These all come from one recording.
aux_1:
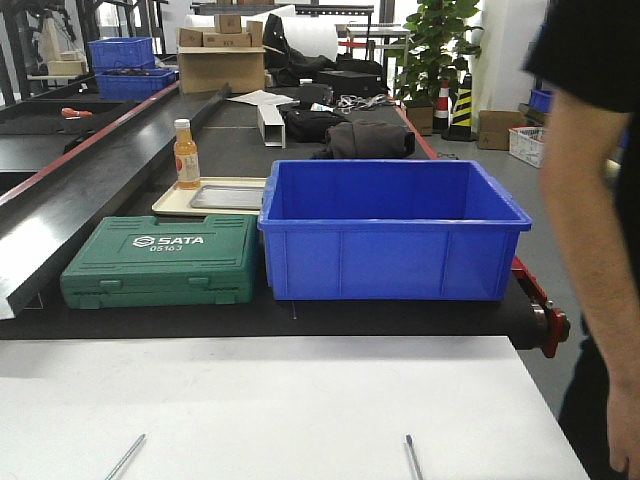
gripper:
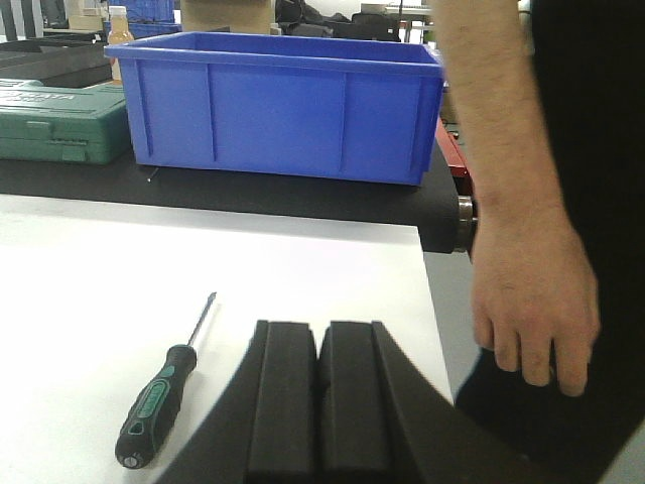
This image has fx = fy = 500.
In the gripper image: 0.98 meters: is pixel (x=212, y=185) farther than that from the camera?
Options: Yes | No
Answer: No
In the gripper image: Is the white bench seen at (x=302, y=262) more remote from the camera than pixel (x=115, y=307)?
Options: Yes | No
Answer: Yes
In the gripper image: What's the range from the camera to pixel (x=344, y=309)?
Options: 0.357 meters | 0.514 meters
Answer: 0.514 meters
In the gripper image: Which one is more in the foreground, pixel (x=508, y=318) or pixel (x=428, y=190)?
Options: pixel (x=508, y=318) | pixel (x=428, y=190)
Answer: pixel (x=508, y=318)
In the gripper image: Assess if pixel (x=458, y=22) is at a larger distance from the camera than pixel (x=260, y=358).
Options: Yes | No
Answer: Yes
